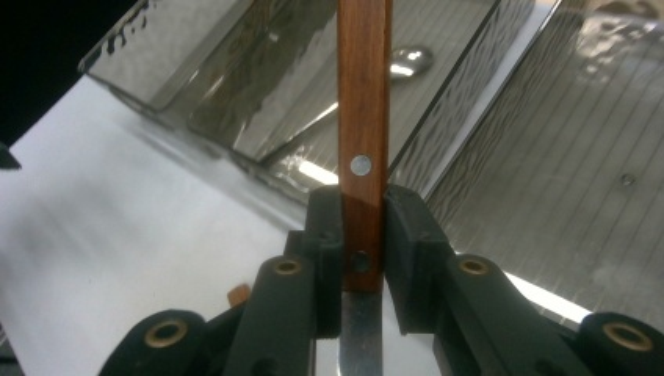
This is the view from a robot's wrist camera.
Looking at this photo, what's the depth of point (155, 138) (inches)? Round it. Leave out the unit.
14
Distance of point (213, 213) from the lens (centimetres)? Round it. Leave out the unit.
30
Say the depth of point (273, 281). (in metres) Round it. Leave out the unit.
0.06
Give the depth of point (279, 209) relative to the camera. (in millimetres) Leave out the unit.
278
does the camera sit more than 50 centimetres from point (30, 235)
no
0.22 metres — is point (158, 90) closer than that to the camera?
no
